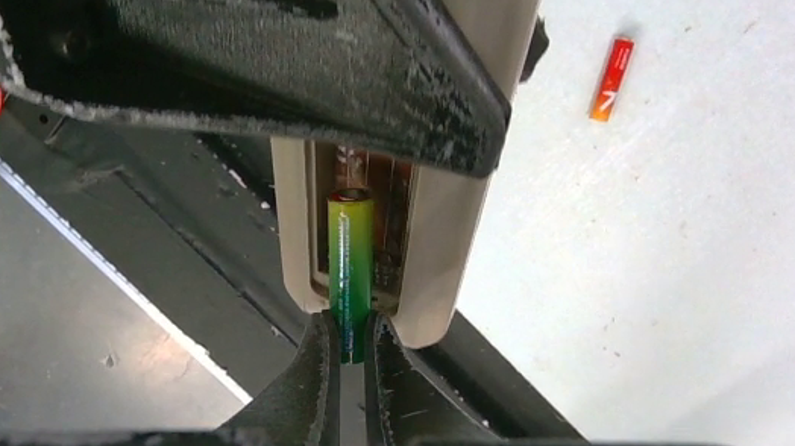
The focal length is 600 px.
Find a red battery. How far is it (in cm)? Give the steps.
Position in the image: (621, 53)
Edges: (598, 121), (626, 39)
Apparent size = sqrt((626 - 598)^2 + (121 - 39)^2) = 87 px
True size ≈ 4.4 cm
Depth = focal length * true size / apparent size = 600 * 4.4 / 87 = 30.3 cm
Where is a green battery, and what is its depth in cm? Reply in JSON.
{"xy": [348, 205], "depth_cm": 13.0}
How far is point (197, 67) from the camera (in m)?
0.102
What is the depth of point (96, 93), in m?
0.100
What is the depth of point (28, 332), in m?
0.461
